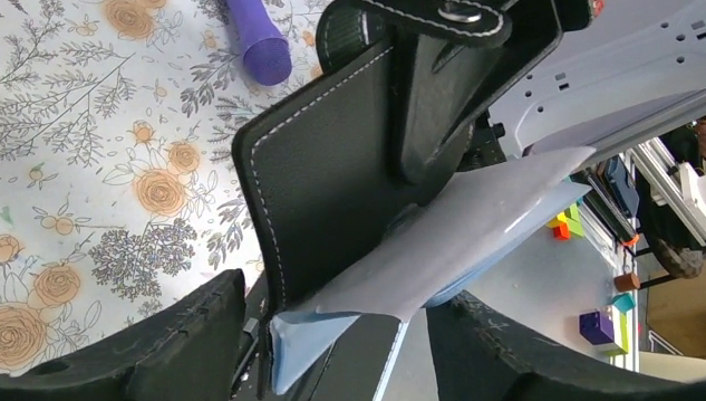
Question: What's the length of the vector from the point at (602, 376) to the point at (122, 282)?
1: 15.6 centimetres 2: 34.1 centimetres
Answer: 2

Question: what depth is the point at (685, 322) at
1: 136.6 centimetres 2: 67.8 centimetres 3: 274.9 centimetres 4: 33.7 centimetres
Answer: 3

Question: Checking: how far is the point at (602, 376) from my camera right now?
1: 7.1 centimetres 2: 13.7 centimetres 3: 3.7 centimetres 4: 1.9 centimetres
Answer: 1

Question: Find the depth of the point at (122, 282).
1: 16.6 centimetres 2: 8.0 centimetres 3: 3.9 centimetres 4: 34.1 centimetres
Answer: 4

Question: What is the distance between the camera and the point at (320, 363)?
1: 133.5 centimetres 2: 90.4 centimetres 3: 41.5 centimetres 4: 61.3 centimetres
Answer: 3

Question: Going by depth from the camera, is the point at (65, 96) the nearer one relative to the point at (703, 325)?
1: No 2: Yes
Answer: 2

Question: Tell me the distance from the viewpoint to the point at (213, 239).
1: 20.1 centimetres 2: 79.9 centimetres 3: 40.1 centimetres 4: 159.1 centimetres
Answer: 3

